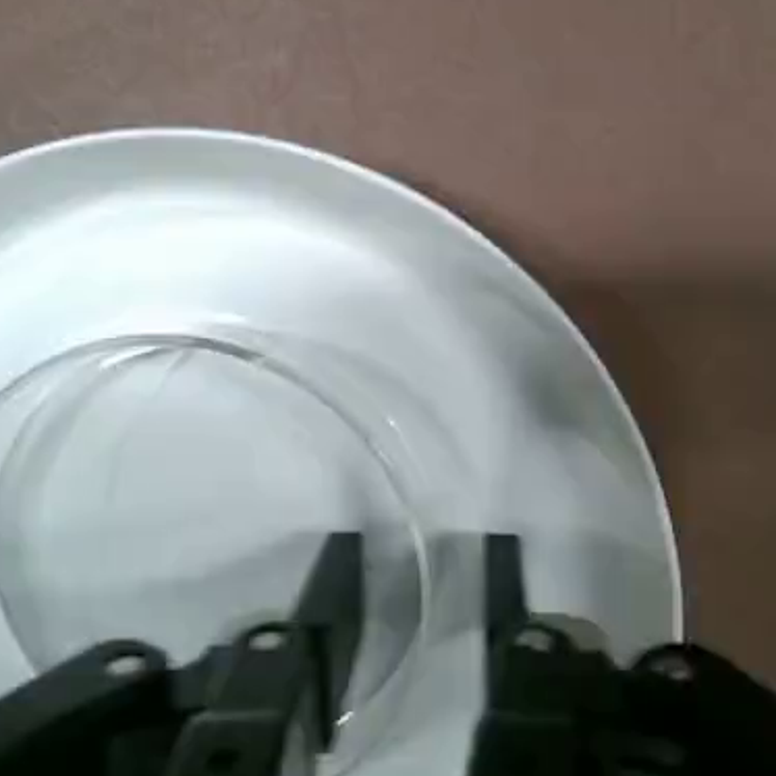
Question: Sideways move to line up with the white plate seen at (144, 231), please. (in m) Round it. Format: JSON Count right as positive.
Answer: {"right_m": -0.05}

